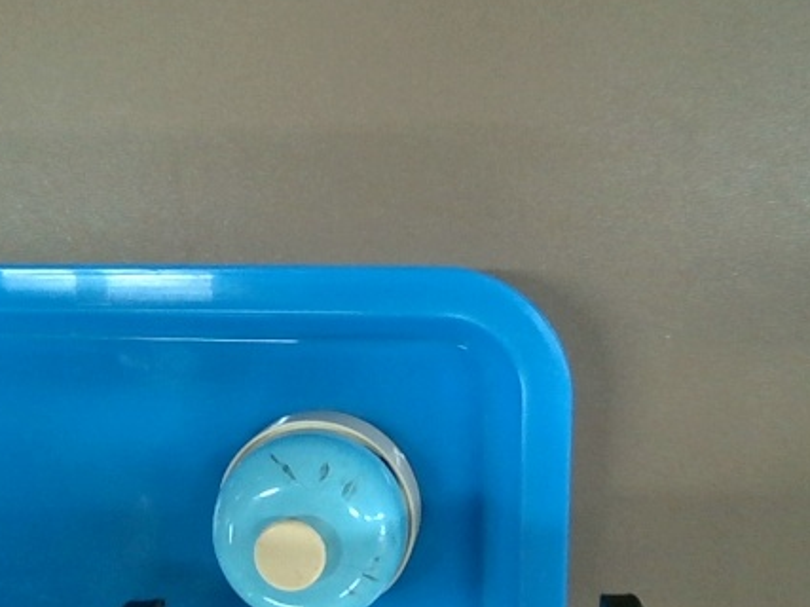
> What gripper opening do I need for the cream button?
about 0.8 inches
> please estimate depth for the cream button
about 7.8 inches
> the depth at the blue tray?
about 9.8 inches
> If I drew a straight line from the blue tray at [33, 425] to the cream button at [289, 549], how long would it be?
about 4.5 inches
